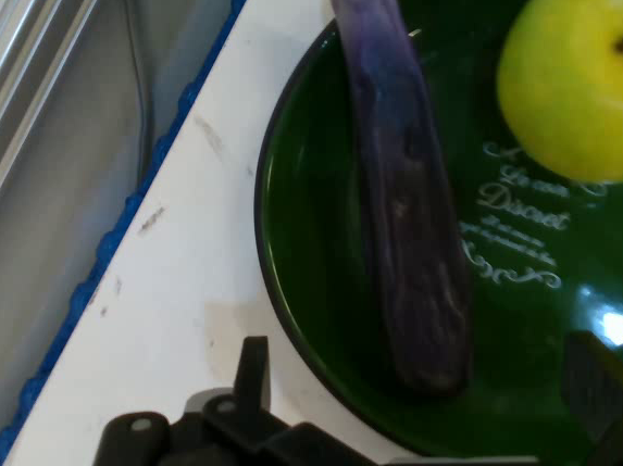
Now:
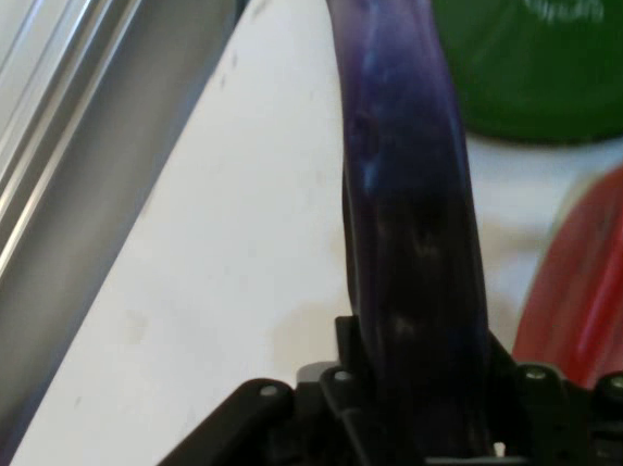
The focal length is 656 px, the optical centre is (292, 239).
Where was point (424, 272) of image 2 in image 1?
moved
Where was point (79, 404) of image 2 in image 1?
out of view
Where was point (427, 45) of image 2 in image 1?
moved
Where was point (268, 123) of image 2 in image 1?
[159, 373]
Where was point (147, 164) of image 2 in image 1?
[38, 298]
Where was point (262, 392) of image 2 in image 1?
on the gripper
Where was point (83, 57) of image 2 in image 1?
out of view
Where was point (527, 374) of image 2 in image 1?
on the gripper
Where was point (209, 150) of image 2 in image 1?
[86, 400]
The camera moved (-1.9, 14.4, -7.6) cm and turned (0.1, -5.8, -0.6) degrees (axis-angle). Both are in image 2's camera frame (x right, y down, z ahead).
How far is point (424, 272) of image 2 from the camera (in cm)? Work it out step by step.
Same point in image 1: it moved, so can't triangulate
Depth ≈ 15.0 cm
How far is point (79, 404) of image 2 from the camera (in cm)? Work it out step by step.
Same point in image 1: out of view, so can't triangulate
Depth ≈ 45.8 cm
